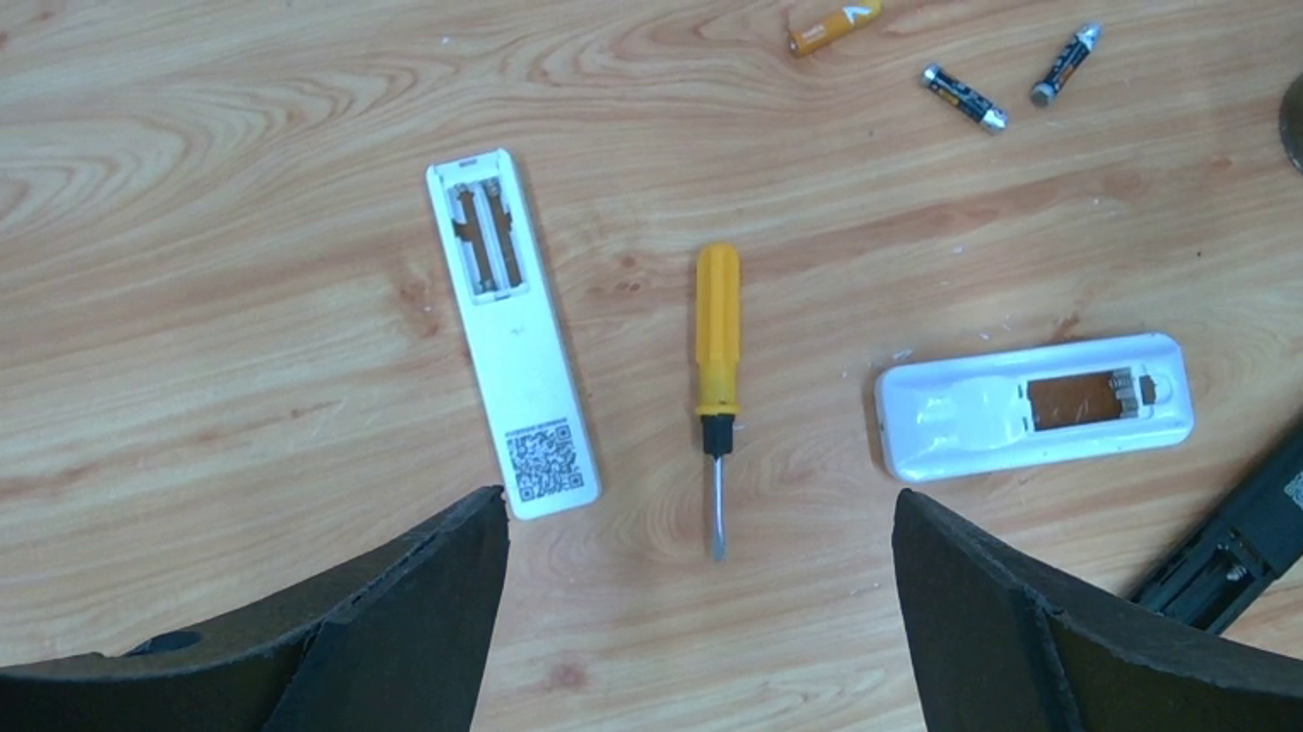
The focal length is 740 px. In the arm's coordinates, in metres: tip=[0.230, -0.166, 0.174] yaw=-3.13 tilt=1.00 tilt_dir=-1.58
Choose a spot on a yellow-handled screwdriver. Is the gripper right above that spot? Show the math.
Yellow-handled screwdriver: pixel (716, 366)
Spot straight below the gripper: (688, 498)
Error right in the image ≈ 0.012 m
Error up in the image ≈ 0.055 m
Image right, in the arm's axes = (cos(yaw), sin(yaw)) = (cos(-3.13), sin(-3.13)) = (-1.000, -0.012)
Image up, in the arm's axes = (-sin(yaw), cos(yaw)) = (0.012, -1.000)
Move = error right · image right + error up · image up = 0.012 · (-1.000, -0.012) + 0.055 · (0.012, -1.000) = (-0.011, -0.055) m
Goal = tip + move = (0.230, -0.166) + (-0.011, -0.055) = (0.219, -0.221) m
Distance to move = √((-0.011)² + (-0.055)²) = 0.056 m
Lined up (within 0.02 m)? 0.056 ≥ 0.02, so no
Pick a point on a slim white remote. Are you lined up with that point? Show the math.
Slim white remote: pixel (513, 335)
Spot straight below the gripper: (688, 498)
Error right in the image ≈ -0.070 m
Error up in the image ≈ 0.064 m
Image right, in the arm's axes = (cos(yaw), sin(yaw)) = (cos(-3.13), sin(-3.13)) = (-1.000, -0.012)
Image up, in the arm's axes = (-sin(yaw), cos(yaw)) = (0.012, -1.000)
Move = error right · image right + error up · image up = -0.070 · (-1.000, -0.012) + 0.064 · (0.012, -1.000) = (0.071, -0.063) m
Goal = tip + move = (0.230, -0.166) + (0.071, -0.063) = (0.301, -0.229) m
Distance to move = √(0.071² + (-0.063)²) = 0.095 m
Lined up (within 0.02 m)? 0.095 ≥ 0.02, so no
